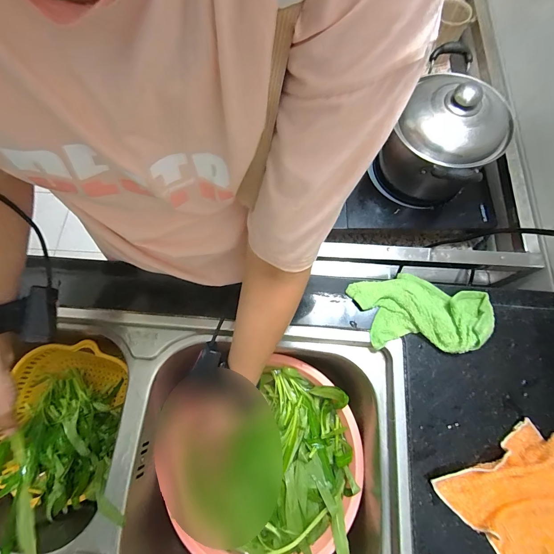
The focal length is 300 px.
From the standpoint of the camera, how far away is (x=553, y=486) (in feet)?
1.196

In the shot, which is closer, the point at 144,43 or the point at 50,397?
the point at 144,43

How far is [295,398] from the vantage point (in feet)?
1.656

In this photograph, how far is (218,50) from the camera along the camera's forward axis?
0.152 m

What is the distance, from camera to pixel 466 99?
44.6 cm

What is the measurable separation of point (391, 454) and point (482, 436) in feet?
0.390

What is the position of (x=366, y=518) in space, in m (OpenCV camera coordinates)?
(0.129, 0.349, 0.435)

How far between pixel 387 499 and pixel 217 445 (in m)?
0.271

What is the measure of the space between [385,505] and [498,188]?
0.562 m

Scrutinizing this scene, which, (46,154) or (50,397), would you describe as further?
(50,397)

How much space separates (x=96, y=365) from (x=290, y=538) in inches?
18.42

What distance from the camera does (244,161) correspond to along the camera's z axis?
0.713 feet

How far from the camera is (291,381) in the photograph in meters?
0.512

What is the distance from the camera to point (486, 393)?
406 mm

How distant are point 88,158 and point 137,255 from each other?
0.519 ft

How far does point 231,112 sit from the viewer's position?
179 mm

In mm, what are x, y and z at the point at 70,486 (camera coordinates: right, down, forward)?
(-340, 345, 495)

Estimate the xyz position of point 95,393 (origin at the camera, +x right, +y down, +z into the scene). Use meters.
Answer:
(-0.359, 0.231, 0.595)

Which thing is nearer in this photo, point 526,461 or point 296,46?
point 296,46

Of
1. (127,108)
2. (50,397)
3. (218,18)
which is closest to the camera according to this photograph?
(218,18)

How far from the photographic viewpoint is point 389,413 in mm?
415

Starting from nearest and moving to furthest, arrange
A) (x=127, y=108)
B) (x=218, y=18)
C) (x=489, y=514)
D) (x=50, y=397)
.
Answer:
(x=218, y=18)
(x=127, y=108)
(x=489, y=514)
(x=50, y=397)

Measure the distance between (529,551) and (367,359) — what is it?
26.8 centimetres
